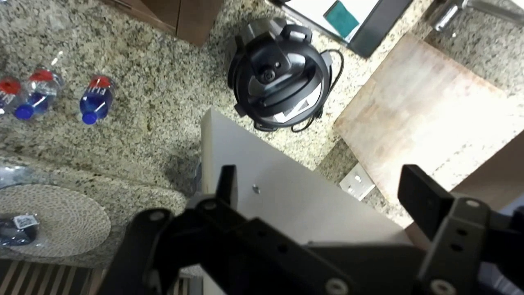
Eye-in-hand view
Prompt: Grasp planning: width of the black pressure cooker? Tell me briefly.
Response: Just about 24.9 centimetres.

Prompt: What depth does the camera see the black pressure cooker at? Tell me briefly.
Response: Roughly 67.9 centimetres from the viewpoint.

